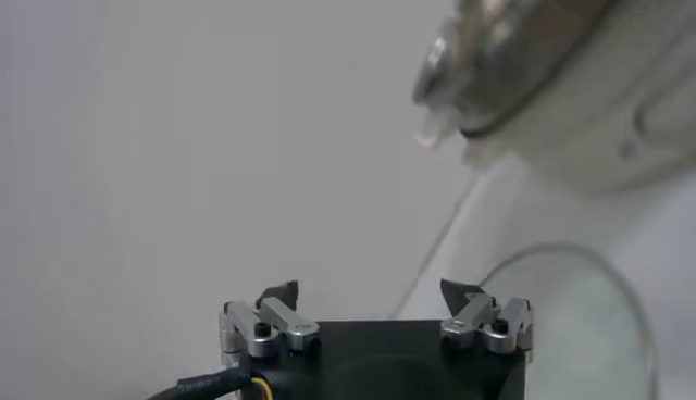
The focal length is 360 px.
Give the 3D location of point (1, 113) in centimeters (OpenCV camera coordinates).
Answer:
(-64.6, -17.2, 66.4)

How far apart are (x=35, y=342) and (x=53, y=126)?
45.5cm

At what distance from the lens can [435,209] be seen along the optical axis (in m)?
0.73

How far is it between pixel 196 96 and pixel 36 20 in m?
0.30

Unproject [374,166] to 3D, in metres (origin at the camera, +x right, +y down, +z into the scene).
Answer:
(0.052, -0.077, 0.708)

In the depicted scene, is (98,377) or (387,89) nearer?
(387,89)

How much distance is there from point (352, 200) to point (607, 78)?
0.49 meters

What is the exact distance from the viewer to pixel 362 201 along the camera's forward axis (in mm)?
720

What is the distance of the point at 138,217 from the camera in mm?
710

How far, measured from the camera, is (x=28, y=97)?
2.168 feet

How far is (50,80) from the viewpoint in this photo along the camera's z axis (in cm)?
65.7

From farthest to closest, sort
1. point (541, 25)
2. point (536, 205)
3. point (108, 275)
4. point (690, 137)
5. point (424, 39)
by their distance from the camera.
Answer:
point (108, 275) → point (424, 39) → point (536, 205) → point (690, 137) → point (541, 25)

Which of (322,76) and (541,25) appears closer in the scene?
(541,25)

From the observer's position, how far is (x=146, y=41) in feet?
2.13

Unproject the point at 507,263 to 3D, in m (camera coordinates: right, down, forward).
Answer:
(0.213, 0.077, 0.479)

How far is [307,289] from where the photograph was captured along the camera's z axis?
749 mm

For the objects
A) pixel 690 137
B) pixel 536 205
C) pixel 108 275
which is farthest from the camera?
pixel 108 275

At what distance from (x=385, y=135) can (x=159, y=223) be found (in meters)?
0.48

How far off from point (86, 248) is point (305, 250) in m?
0.44

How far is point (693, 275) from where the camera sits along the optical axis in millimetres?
265

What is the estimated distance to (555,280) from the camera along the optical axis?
1.262 feet

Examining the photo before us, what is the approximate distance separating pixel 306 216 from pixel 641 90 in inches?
21.87

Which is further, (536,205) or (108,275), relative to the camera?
(108,275)
